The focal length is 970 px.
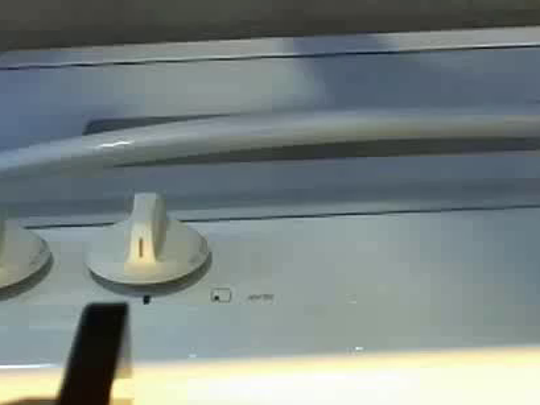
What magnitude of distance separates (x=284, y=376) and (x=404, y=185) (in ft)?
0.65

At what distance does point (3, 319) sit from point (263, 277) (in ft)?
0.39

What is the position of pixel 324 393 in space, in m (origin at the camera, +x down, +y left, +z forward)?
(0.078, -0.021, 0.393)

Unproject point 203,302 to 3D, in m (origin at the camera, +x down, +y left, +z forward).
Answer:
(0.045, 0.030, 0.431)

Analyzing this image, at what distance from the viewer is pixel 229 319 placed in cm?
41.6

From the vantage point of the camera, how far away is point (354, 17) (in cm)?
113.4

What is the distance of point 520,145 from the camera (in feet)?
1.95

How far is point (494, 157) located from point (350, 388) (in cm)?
24.7

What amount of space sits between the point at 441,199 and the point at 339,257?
9.1 centimetres

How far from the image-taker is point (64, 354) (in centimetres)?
39.7

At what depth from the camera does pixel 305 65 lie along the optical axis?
0.84 meters

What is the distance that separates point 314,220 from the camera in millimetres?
511

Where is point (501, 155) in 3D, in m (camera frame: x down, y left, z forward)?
(-0.029, -0.139, 0.596)

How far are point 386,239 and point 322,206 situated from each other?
0.175 ft

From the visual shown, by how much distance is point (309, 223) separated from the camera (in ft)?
1.66

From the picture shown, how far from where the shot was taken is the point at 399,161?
1.930 ft

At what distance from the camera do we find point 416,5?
1135 millimetres
